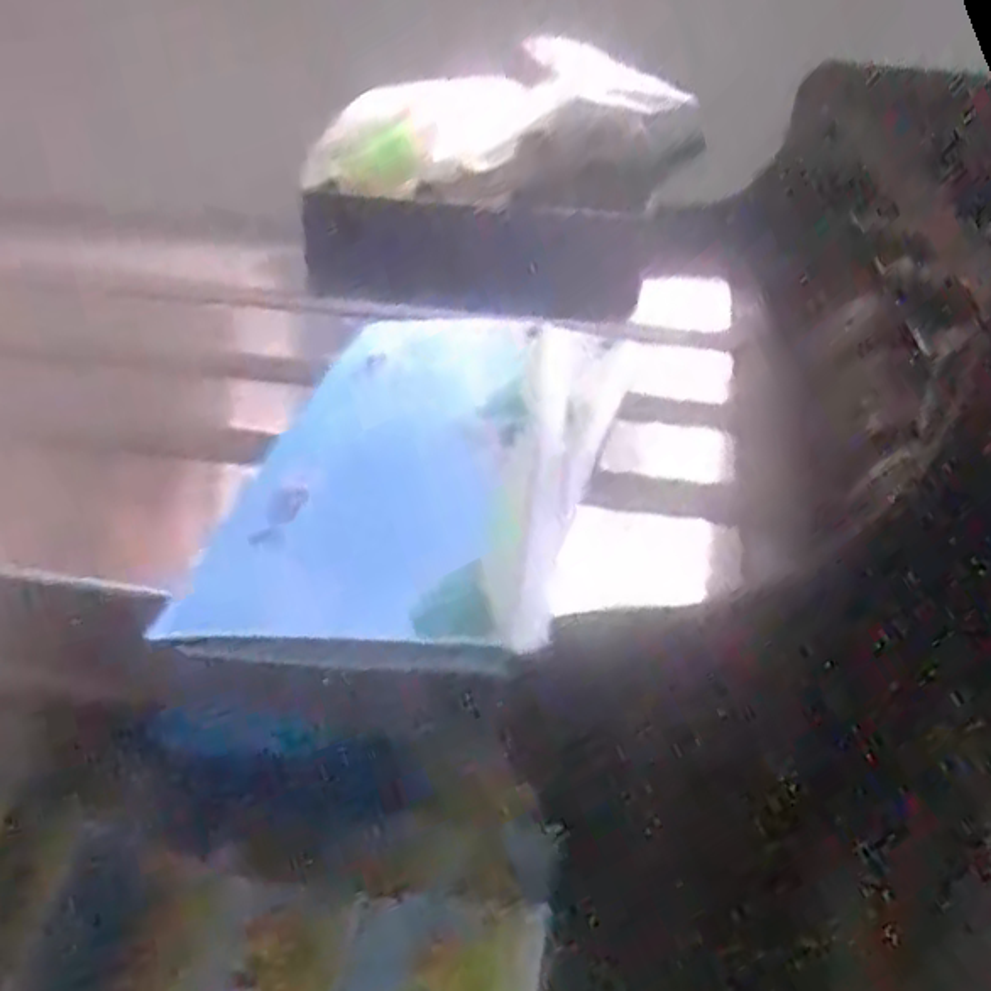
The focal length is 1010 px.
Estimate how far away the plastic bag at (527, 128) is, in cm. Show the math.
Endpoints: (313, 143), (704, 143)
True span ≈ 27.2 cm
Span in pixels = 704 - 313 = 391 px
Depth = focal length * true span / span in pixels = 1010 * 27.2 / 391 = 70.3 cm
